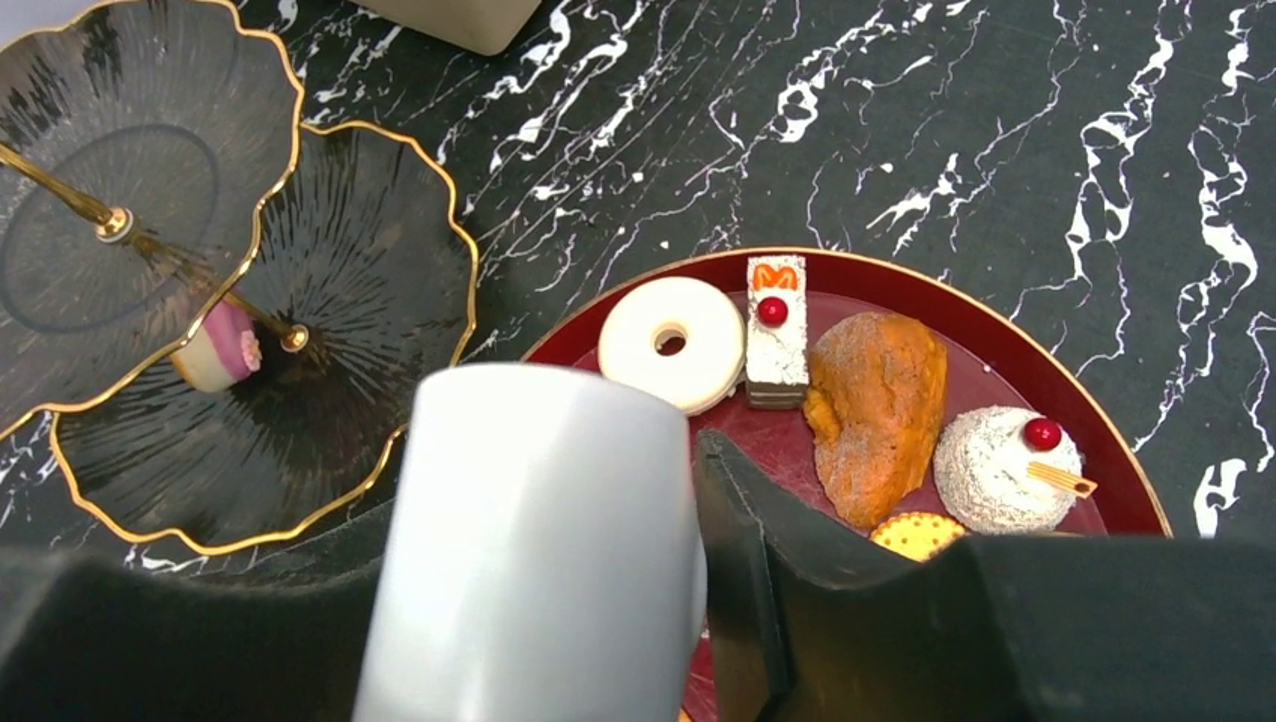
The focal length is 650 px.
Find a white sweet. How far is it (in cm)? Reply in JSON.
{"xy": [676, 307], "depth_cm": 30.6}
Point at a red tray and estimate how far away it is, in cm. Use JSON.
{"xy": [1002, 372], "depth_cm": 28.9}
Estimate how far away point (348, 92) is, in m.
0.443
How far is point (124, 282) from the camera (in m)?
0.253
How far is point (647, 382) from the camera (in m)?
0.296
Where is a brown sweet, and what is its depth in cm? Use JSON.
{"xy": [879, 357], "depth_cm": 28.5}
